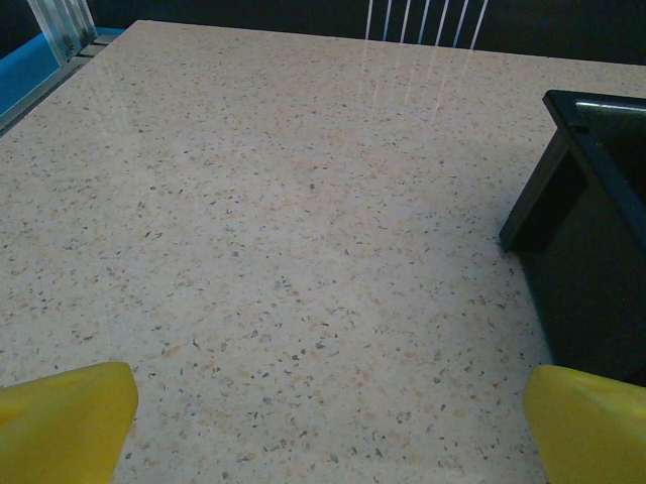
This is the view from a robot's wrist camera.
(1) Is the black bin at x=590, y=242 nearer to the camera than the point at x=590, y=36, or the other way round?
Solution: The black bin at x=590, y=242
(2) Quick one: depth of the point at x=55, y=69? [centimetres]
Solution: Around 41.7cm
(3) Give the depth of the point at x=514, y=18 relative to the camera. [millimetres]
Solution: Around 388mm
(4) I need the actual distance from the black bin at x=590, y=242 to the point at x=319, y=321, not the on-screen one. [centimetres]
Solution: Around 11.9cm
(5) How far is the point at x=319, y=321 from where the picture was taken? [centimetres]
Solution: Around 18.7cm
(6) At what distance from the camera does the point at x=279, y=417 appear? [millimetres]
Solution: Around 157mm
